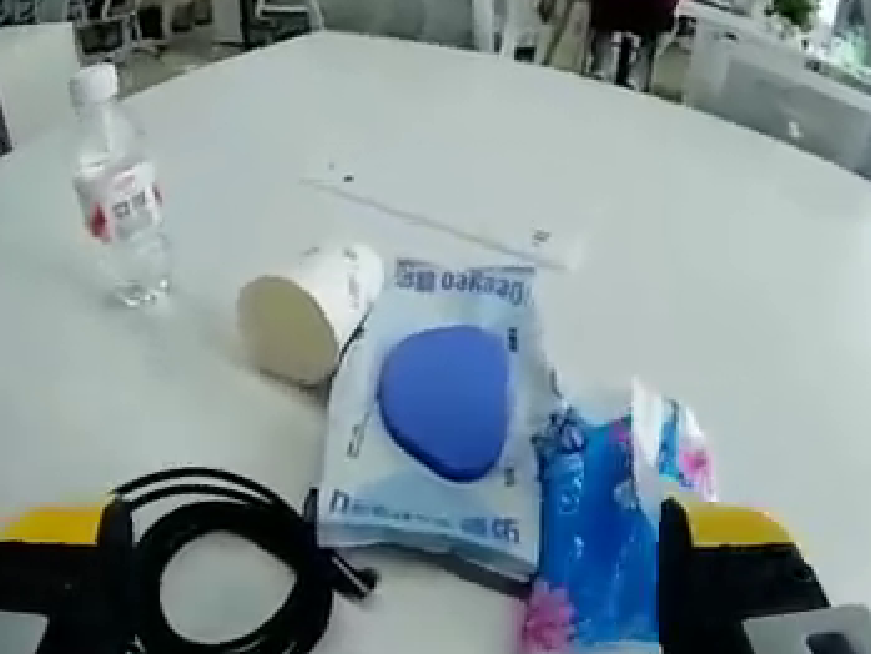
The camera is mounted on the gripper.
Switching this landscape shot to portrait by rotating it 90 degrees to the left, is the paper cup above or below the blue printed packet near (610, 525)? below
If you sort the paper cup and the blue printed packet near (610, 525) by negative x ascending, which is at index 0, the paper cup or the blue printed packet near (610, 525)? the blue printed packet
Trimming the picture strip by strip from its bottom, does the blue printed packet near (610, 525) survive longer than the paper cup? no
